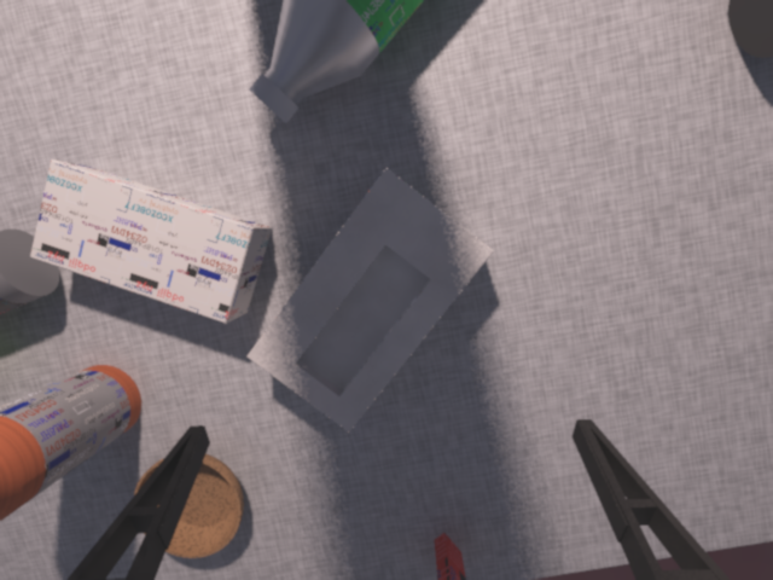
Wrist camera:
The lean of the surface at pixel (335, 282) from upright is 90 deg.
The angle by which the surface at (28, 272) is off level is 90 deg.
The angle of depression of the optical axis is 82 deg.
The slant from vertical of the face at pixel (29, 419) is 0 deg.
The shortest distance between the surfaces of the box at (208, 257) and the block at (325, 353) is 1.0 in.
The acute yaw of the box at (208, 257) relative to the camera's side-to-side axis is 18 deg.
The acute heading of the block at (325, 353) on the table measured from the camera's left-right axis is 53 deg.
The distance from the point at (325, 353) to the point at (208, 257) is 4.0 in.
